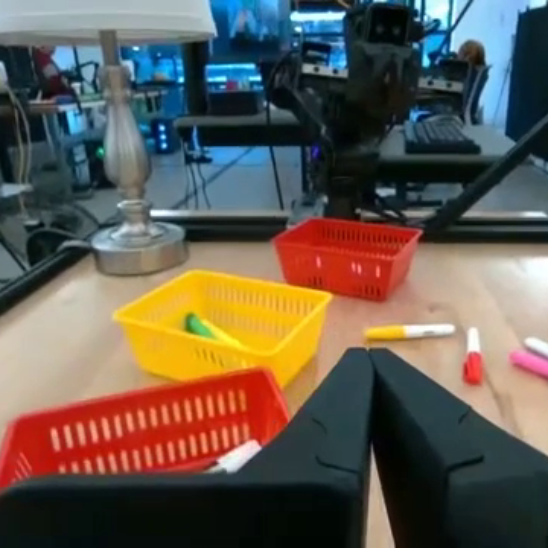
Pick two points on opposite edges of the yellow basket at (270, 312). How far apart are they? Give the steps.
Actual span ≈ 17.0 cm
Edges: (116, 312), (317, 346)
Span in pixels = sqrt((317 - 116)^2 + (346 - 312)^2) = 204 px
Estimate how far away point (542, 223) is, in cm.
75.6
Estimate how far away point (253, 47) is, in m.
1.230
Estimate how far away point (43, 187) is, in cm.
356.1
